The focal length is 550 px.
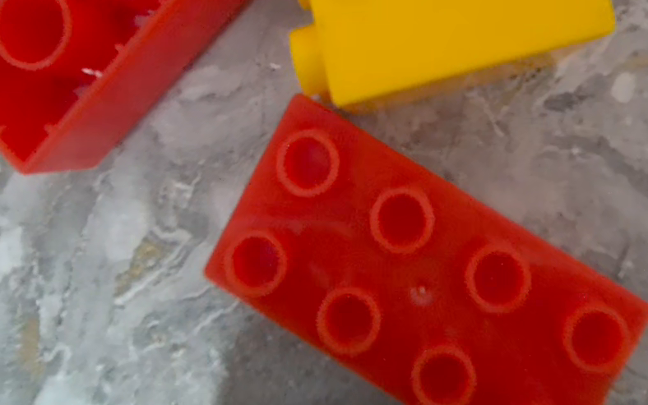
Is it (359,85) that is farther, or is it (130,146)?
(130,146)

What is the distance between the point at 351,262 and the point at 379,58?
30 millimetres

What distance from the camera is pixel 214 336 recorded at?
0.370 ft

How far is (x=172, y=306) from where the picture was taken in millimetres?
114

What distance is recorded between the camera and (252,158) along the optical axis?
10.8cm

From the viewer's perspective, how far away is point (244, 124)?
107 millimetres

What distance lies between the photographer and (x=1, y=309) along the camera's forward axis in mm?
120

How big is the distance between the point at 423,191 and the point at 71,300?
0.246 ft

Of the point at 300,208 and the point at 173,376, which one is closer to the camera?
the point at 300,208

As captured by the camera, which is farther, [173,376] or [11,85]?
[173,376]

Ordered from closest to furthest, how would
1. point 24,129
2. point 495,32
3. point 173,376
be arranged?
point 495,32, point 24,129, point 173,376

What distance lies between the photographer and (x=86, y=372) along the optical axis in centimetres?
11.8

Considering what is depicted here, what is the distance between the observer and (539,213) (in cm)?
10.0

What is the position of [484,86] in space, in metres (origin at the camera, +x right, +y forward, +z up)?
(0.030, 0.099, 0.021)

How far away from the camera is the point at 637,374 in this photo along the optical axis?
0.10 meters

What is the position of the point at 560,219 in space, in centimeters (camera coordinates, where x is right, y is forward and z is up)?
(4.4, 10.0, -0.3)

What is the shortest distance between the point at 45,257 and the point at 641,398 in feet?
0.38

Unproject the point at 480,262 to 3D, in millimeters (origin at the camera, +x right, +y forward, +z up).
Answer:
(24, 83, -8)

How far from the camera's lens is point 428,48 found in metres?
0.07

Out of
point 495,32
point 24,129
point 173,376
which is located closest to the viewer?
point 495,32

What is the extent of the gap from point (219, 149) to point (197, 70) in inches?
0.59

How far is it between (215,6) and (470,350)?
6.7 cm
